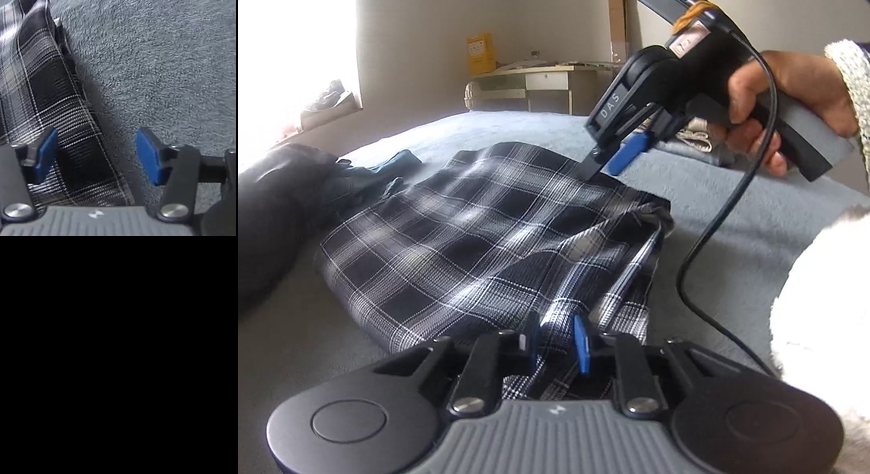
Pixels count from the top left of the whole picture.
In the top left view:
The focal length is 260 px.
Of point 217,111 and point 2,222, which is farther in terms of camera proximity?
point 217,111

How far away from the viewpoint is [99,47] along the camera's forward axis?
255 mm

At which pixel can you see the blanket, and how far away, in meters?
(181, 14), 0.263 meters

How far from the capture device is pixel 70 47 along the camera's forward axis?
0.261 metres

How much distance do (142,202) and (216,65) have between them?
0.449 ft

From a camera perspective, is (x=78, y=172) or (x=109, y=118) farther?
(x=109, y=118)

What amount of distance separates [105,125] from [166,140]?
5.2 cm

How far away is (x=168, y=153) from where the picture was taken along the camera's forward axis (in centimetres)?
9.4

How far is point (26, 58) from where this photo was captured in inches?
7.83

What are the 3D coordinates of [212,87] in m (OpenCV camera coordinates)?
(0.083, -0.024, 0.221)

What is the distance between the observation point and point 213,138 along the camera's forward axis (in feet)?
0.663

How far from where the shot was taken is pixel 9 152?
8.2cm

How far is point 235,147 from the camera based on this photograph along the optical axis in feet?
0.643

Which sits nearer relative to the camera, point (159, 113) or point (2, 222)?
point (2, 222)

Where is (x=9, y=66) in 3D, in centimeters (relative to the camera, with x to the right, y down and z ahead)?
(-9.0, -4.1, 20.5)

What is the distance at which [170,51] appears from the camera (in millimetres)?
243

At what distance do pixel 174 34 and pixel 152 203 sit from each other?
0.533ft

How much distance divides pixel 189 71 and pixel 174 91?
2.6 centimetres
